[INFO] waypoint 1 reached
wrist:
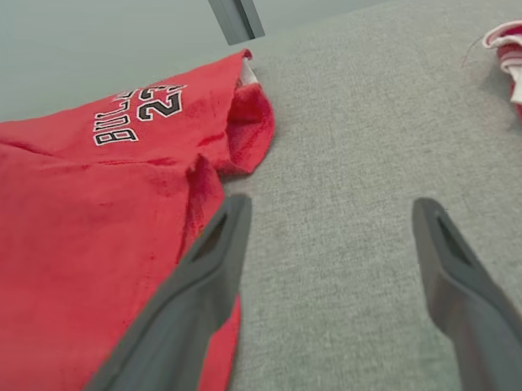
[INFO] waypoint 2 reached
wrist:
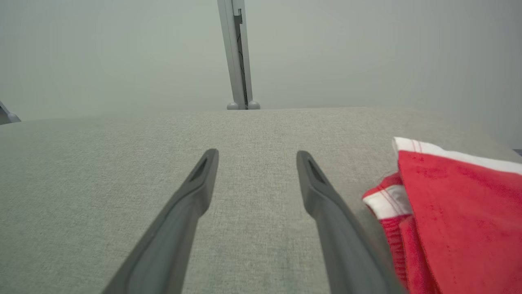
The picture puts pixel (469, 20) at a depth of 18.8 inches.
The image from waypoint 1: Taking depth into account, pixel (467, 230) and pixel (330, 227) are 2.2 inches apart.
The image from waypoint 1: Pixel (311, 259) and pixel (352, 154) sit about 2.5 inches from each other.
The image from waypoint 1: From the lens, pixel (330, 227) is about 6.8 inches away.
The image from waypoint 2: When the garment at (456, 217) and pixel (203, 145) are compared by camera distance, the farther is pixel (203, 145).
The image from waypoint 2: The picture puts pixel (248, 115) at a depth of 13.7 inches.
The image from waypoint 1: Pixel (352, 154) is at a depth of 7.9 inches.
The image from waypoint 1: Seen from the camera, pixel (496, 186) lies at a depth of 6.2 inches.
